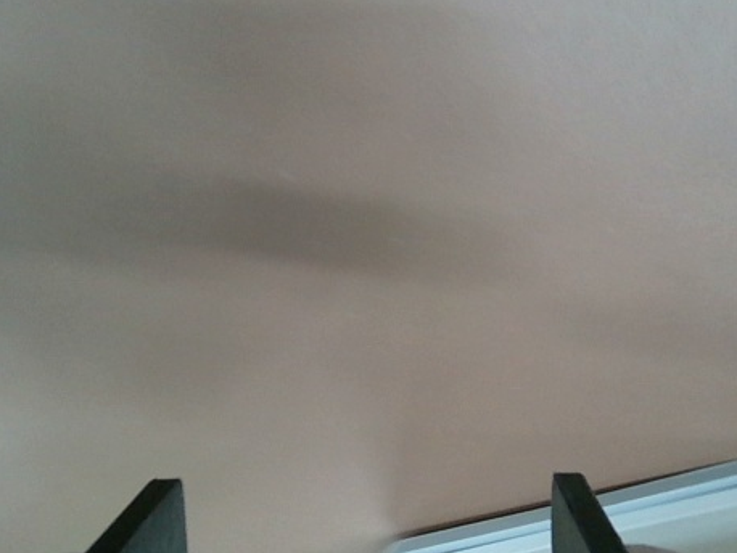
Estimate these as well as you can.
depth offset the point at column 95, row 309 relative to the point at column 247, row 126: 5.9 centimetres
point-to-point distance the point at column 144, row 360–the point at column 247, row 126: 15.9 centimetres
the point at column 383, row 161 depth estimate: 30.2 centimetres
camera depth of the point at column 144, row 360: 37.4 centimetres
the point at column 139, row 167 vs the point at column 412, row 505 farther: the point at column 412, row 505
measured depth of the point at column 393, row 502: 40.9 centimetres
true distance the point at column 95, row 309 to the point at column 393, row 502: 21.8 centimetres
